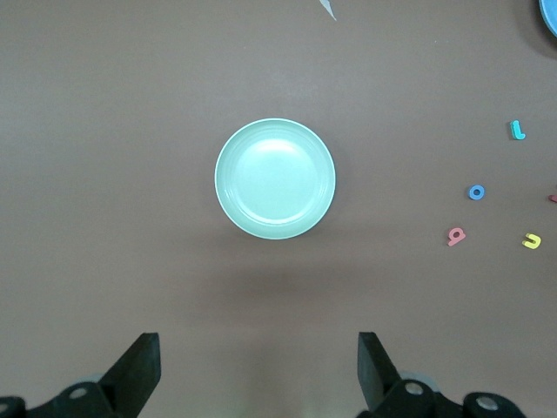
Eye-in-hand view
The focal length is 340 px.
Q1. the blue plate at (275, 167) how wide
Answer in cm.
A1. 19.4 cm.

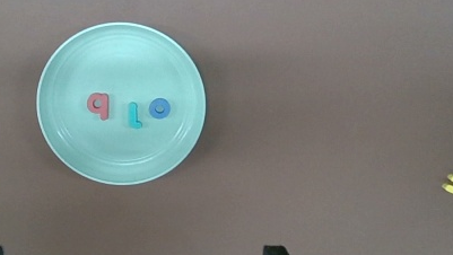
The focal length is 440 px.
Q2. the green plate how wide
Answer in cm.
A2. 19.5 cm.

